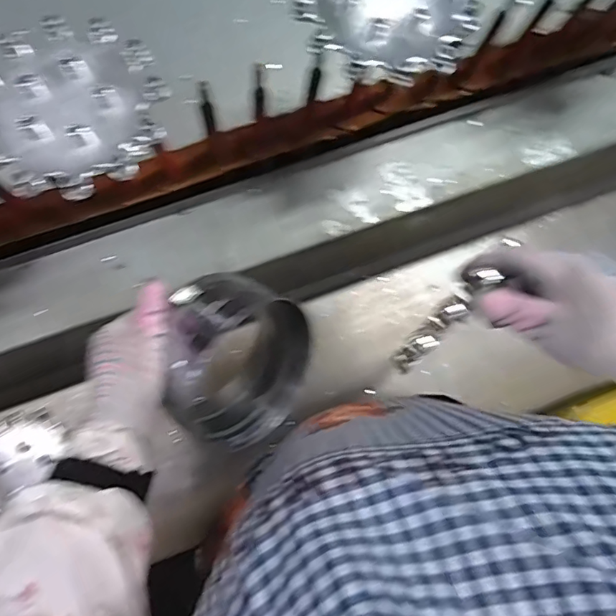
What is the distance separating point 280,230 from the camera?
0.561 metres

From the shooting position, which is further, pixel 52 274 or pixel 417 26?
pixel 52 274

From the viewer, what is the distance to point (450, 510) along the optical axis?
0.222 metres

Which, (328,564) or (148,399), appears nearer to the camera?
(328,564)

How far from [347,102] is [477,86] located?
0.158 m

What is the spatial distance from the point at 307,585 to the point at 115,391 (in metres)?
0.250

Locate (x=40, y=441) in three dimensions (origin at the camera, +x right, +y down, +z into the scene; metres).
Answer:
(-0.357, 0.176, 0.648)

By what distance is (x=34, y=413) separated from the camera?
0.650 meters

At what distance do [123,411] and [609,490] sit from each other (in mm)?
320

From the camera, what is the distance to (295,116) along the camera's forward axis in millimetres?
512

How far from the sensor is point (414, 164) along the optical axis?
0.579 metres

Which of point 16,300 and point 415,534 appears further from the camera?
point 16,300

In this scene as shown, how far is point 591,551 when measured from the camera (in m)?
0.208

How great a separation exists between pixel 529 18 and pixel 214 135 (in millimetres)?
347

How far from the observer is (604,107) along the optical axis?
2.024ft

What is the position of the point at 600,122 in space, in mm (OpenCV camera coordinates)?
(353, -227, 616)

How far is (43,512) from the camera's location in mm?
322

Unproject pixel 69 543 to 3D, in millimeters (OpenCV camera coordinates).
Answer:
(-156, 152, 324)

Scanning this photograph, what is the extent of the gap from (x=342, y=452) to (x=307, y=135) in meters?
0.371

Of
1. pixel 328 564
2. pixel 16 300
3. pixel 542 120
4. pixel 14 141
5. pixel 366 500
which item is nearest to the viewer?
pixel 328 564

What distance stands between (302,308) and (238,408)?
246mm

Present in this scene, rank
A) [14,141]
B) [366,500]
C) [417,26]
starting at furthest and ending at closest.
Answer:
[417,26]
[14,141]
[366,500]

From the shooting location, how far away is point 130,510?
0.367 metres
